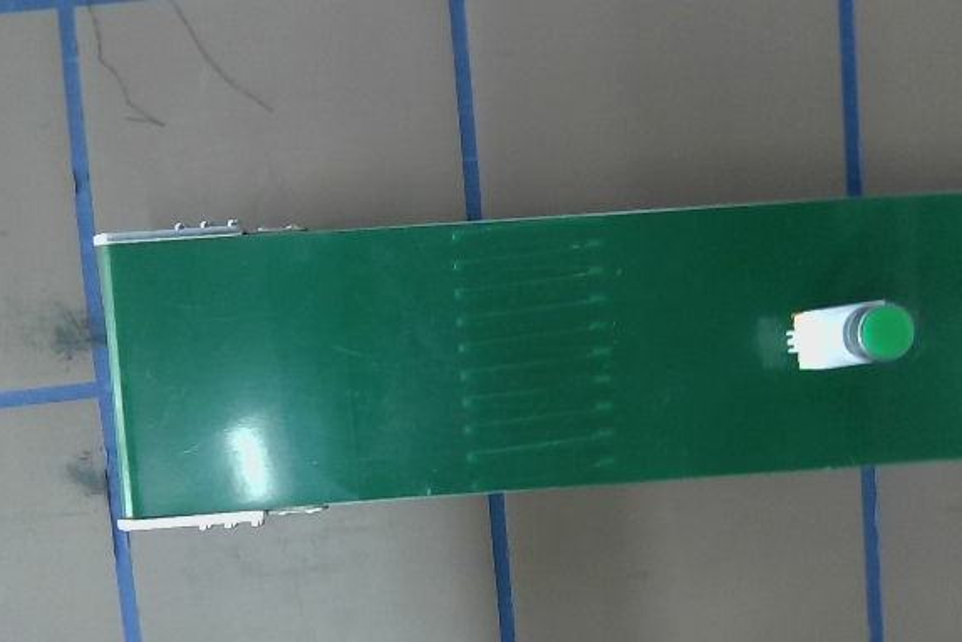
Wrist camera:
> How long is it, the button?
63 millimeters
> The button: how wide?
30 millimeters
